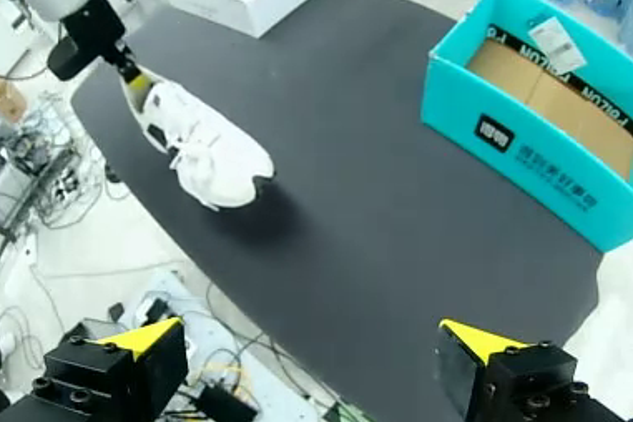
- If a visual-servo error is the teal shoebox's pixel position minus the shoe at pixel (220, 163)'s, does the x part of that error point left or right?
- Right.
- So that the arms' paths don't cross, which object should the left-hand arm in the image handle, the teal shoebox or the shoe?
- The shoe.
